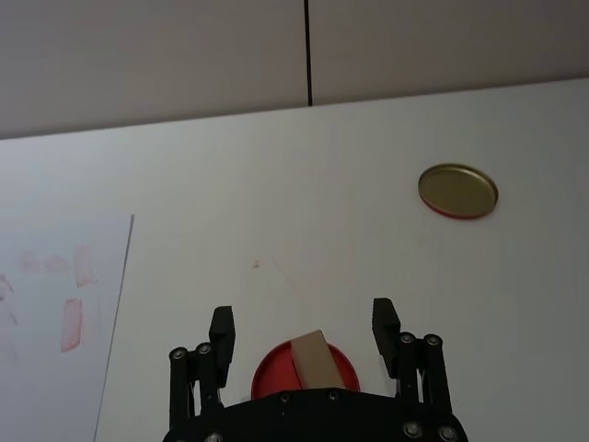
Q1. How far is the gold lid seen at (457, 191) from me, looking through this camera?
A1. 309 millimetres or so.

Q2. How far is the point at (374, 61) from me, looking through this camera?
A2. 375 millimetres or so.

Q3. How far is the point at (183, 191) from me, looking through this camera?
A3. 330 millimetres or so.

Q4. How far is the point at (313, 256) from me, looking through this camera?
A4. 283 millimetres or so.

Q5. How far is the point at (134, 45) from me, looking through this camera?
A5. 347 millimetres or so.

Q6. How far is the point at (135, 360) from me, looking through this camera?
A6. 241 millimetres or so.

